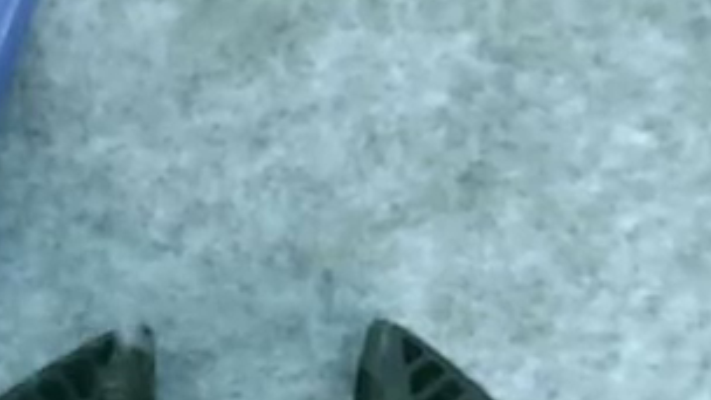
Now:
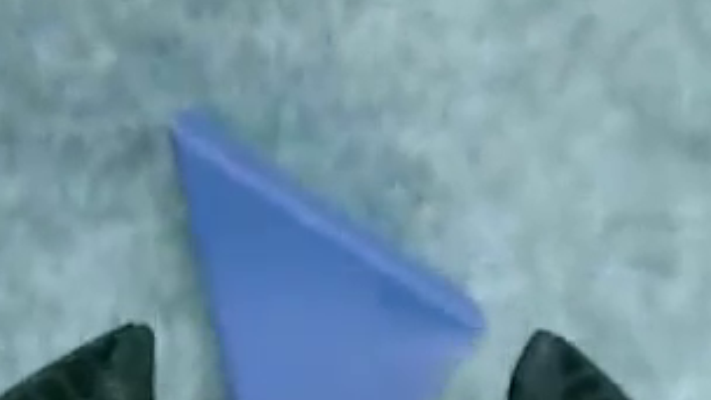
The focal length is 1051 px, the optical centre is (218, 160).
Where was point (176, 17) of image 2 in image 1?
out of view
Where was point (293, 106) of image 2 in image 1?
out of view
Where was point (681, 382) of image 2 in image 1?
[325, 43]
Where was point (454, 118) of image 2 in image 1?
out of view
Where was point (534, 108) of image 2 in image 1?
out of view
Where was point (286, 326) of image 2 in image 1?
out of view
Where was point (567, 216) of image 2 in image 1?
out of view
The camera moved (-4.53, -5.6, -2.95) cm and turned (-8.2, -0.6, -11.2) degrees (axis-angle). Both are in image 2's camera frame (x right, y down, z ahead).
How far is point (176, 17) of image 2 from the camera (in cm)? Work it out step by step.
In image 1: out of view, so can't triangulate
Depth: about 13.1 cm
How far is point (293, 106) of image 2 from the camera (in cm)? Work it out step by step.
In image 1: out of view, so can't triangulate
Depth: about 13.4 cm
